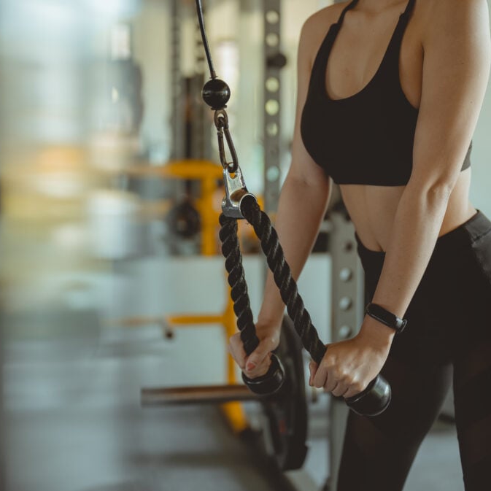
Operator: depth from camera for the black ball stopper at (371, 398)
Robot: 5.9 ft
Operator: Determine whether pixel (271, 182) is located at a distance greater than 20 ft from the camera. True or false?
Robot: false
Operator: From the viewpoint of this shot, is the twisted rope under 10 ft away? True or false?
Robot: true
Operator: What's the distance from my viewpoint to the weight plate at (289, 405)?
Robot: 8.9 ft
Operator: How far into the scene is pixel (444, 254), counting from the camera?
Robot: 6.6 ft
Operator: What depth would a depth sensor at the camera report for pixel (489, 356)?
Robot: 6.5 ft
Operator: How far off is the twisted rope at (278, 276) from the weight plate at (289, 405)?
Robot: 3.4 ft
